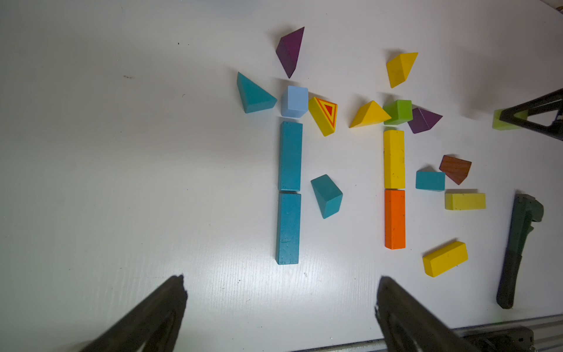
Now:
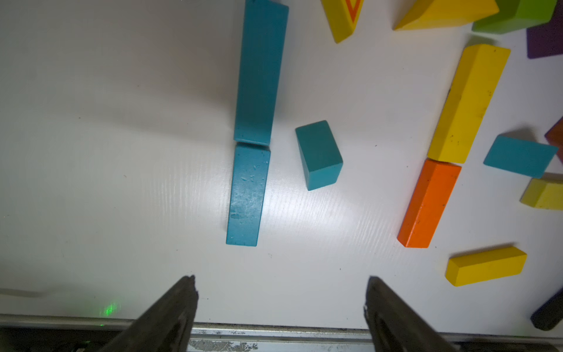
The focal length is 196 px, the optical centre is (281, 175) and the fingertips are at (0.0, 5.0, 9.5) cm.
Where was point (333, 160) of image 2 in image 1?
[337, 193]
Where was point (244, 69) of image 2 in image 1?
[284, 153]
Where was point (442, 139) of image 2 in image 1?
[389, 176]
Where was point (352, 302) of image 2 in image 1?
[367, 308]
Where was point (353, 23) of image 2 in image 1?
[333, 127]
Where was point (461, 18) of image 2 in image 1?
[377, 121]
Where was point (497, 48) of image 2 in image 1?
[397, 130]
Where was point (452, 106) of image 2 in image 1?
[387, 159]
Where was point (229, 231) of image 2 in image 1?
[279, 254]
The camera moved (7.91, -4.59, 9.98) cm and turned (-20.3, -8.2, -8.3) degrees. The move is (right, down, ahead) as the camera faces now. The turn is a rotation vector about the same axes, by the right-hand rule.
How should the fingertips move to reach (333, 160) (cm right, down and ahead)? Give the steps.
Same point in image 1: (337, 193)
Lens distortion: small
Without the rotation = (337, 193) rotated by (20.3, 8.2, 8.3) degrees = (373, 132)
Parallax in x = 373 - 333 = 40 px
Pixels from centre = 373 - 281 = 92 px
Depth = (focal length * move right - pixels from centre * move ahead) / parallax = (196 * 7.91 - 92 * 9.98) / 40 = (1550.36 - 918.16) / 40 = 632.2 / 40 = 15.8 cm
Right of the camera = (x - centre x) * depth / focal length = (333 - 281) * 15.8 / 196 = 4.2 cm
Down from the camera = (y - centre y) * depth / focal length = (160 - 175) * 15.8 / 196 = -1.2 cm
Offset = (right, down, depth) - fingertips = (4.2, -1.2, 15.8) - (0.0, 5.0, 9.5) = (4.2, -6.2, 6.3) cm
Between the fingers? no
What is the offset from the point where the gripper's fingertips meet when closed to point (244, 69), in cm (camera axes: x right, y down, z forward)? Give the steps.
Same point in image 1: (284, 153)
Lens distortion: small
Without the rotation = (284, 153) rotated by (20.3, 8.2, 8.3) degrees = (324, 79)
Parallax in x = 324 - 244 = 80 px
Pixels from centre = 324 - 281 = 43 px
Depth = (focal length * move right - pixels from centre * move ahead) / parallax = (196 * 7.91 - 43 * 9.98) / 80 = (1550.36 - 429.14) / 80 = 1121.22 / 80 = 14.0 cm
Right of the camera ≈ -2.6 cm
Down from the camera ≈ -7.1 cm
Offset = (right, down, depth) - fingertips = (-2.6, -7.1, 14.0) - (0.0, 5.0, 9.5) = (-2.6, -12.1, 4.5) cm
Between the fingers? no
